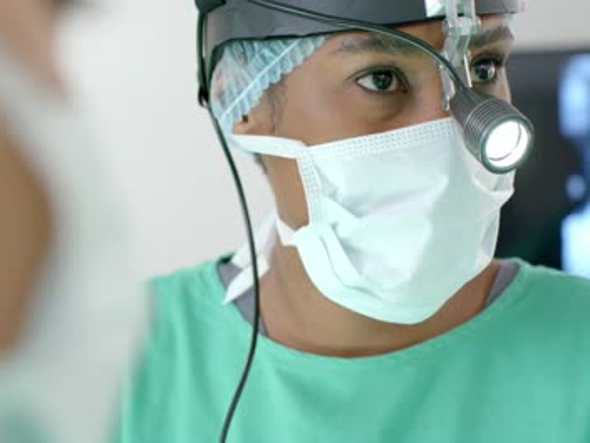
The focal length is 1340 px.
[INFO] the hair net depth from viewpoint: 719mm
